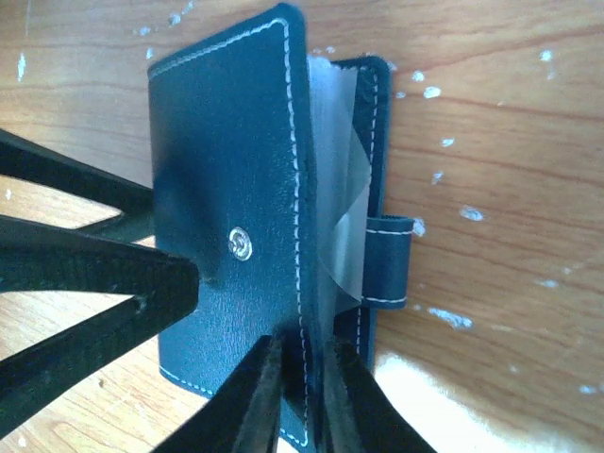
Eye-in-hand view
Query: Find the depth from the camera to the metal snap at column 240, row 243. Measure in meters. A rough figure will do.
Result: 0.10
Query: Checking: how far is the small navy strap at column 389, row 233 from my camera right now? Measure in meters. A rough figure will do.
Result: 0.09
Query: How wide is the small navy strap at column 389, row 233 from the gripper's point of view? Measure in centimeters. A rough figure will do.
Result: 1
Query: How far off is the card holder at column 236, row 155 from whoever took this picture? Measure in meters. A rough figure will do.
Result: 0.09
